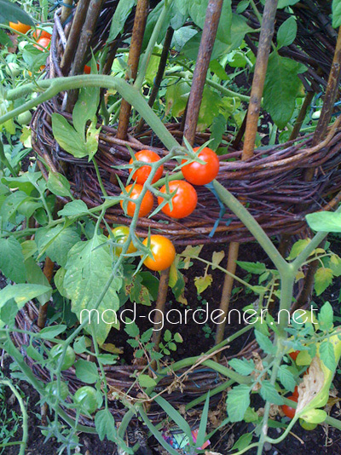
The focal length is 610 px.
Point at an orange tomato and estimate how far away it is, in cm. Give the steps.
Location: (135, 196)
Endpoints: (130, 185), (146, 215)
Size in pixels = sqrt((146 - 130)**2 + (215 - 185)**2) = 34 px
Real size ~ 2.6 cm
Depth = focal length * real size / size in pixels = 610 * 2.6 / 34 = 46.6 cm
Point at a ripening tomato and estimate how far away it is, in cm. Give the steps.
Location: (180, 199)
Endpoints: (176, 217), (182, 180)
Size in pixels = sqrt((182 - 176)**2 + (217 - 180)**2) = 37 px
Real size ~ 2.8 cm
Depth = focal length * real size / size in pixels = 610 * 2.8 / 37 = 46.2 cm
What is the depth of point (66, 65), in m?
0.53
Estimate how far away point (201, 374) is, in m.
0.65
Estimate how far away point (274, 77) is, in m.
0.55
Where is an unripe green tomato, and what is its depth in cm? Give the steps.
Location: (87, 398)
Endpoints: (81, 387), (94, 411)
Size in pixels = sqrt((94 - 81)**2 + (411 - 387)**2) = 27 px
Real size ~ 2.3 cm
Depth = focal length * real size / size in pixels = 610 * 2.3 / 27 = 52.0 cm
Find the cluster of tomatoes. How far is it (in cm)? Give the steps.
Location: (177, 199)
Endpoints: (143, 262), (196, 147)
Size in pixels = sqrt((196 - 143)**2 + (262 - 147)**2) = 127 px
Real size ~ 9.5 cm
Depth = focal length * real size / size in pixels = 610 * 9.5 / 127 = 45.6 cm
